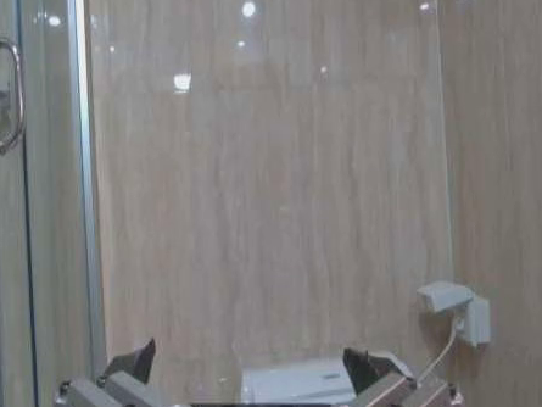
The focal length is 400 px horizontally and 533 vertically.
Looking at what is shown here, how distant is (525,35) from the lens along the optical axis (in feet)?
3.27

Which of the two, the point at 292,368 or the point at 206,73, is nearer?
the point at 292,368

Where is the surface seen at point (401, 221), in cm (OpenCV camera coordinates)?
(39.6, 4.4, 124.8)

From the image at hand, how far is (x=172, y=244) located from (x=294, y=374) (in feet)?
1.45

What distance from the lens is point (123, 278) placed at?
3.609 ft

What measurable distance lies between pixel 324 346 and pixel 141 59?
83.8 centimetres

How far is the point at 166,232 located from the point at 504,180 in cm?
90.5

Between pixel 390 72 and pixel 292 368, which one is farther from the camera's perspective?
pixel 390 72

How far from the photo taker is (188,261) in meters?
1.13

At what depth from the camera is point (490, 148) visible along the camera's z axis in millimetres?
1105

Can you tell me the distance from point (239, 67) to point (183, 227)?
1.287 ft

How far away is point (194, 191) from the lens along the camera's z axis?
1.15m

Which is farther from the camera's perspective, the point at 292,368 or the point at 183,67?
the point at 183,67

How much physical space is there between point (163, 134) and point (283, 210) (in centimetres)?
38.9

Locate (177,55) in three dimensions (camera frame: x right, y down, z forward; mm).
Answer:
(-279, -325, 1166)

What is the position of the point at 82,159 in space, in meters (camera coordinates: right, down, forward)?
(-0.533, -0.093, 1.077)

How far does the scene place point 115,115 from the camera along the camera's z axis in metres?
1.13

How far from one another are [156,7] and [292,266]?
70.2 centimetres

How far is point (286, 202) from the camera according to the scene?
1189mm

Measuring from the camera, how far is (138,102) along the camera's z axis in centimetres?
114.2

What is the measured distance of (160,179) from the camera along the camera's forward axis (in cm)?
113.3
